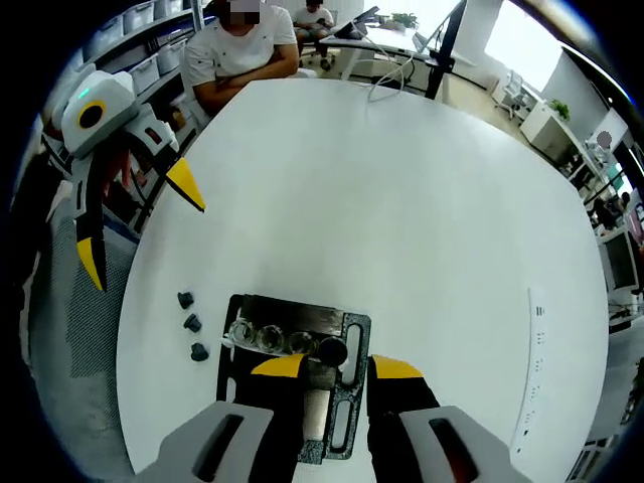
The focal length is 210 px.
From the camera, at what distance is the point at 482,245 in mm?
230

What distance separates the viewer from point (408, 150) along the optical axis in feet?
0.94

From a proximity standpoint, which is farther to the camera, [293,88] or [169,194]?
[293,88]

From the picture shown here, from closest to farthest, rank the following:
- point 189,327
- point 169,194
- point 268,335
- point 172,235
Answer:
1. point 268,335
2. point 189,327
3. point 172,235
4. point 169,194

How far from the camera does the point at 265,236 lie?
221 millimetres

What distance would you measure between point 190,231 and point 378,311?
23.4 cm

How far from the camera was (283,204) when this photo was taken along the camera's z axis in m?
0.24

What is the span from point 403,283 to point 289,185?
173 millimetres

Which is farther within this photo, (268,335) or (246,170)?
(246,170)

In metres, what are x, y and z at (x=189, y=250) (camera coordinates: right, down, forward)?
(-0.167, -0.006, 0.211)

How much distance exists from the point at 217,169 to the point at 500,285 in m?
0.42

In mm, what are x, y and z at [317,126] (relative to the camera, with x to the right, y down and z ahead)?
(-23, -208, 299)

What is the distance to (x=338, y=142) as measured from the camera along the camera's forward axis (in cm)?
28.4

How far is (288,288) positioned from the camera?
0.20 metres

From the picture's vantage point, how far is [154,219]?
22.5 centimetres

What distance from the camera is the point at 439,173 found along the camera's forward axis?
0.27 metres

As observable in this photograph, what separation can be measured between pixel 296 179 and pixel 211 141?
0.19 meters

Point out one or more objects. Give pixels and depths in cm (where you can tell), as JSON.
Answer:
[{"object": "dark rubber stopper", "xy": [330, 351], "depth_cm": 12.3}, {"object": "person", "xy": [252, 46]}]
